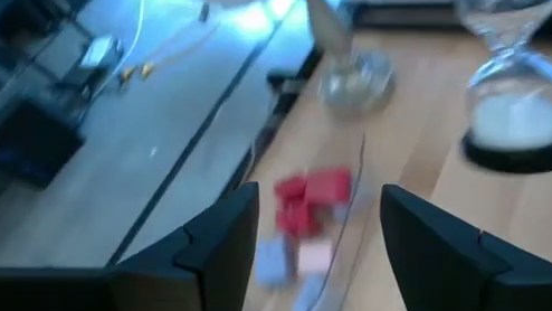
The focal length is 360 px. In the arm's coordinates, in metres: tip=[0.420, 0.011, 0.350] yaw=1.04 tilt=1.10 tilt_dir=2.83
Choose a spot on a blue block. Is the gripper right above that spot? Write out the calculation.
Blue block: at (273, 262)
Where the gripper would land: below the image
Error right in the image ≈ -0.173 m
Error up in the image ≈ 0.125 m
Image right, in the arm's axes = (cos(yaw), sin(yaw)) = (cos(1.04), sin(1.04)) = (0.506, 0.862)
Image up, in the arm's axes = (-sin(yaw), cos(yaw)) = (-0.862, 0.506)
Move = error right · image right + error up · image up = -0.173 · (0.506, 0.862) + 0.125 · (-0.862, 0.506) = (-0.195, -0.086) m
Goal = tip + move = (0.420, 0.011) + (-0.195, -0.086) = (0.225, -0.075) m
Length of the move = √((-0.195)² + (-0.086)²) = 0.213 m
Lined up (within 0.02 m)? 0.213 ≥ 0.02, so no
